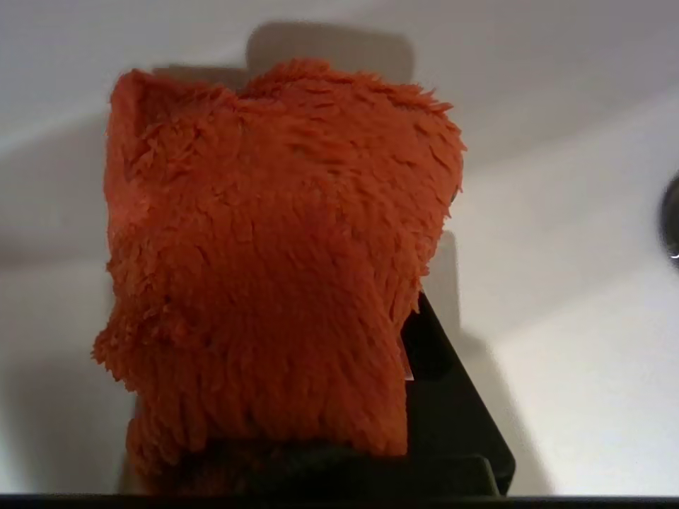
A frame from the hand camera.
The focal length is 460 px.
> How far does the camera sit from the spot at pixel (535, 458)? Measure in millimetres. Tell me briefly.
Depth: 211 millimetres.
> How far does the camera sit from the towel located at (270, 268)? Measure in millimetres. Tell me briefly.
Depth: 68 millimetres.
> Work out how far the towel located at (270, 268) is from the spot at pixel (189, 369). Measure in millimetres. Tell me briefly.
It comes to 19 millimetres.
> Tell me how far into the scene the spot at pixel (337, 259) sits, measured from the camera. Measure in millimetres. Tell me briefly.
I'd say 70 millimetres.
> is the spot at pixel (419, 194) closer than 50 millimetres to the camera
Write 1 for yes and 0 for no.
0
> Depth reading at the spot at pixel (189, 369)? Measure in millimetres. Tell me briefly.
Depth: 65 millimetres.
